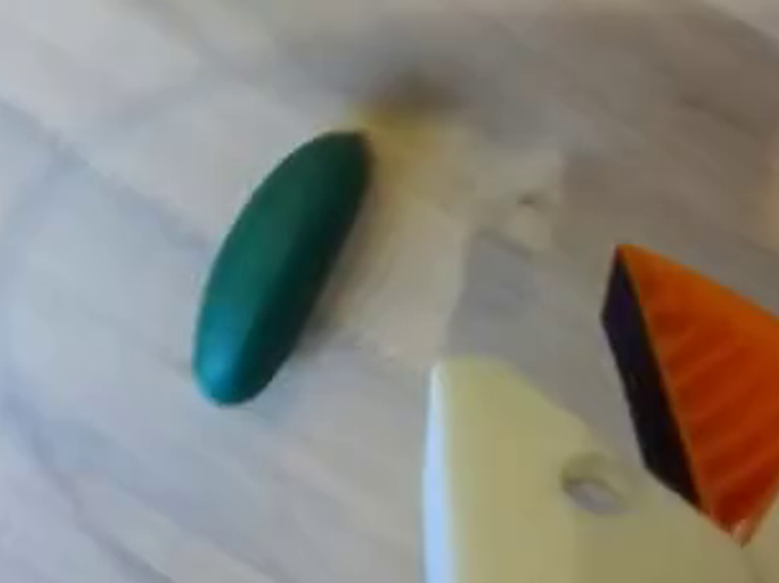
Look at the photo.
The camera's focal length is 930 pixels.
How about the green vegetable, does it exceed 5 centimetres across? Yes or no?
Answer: No.
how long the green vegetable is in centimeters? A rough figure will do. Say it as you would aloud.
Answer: Nine centimetres.
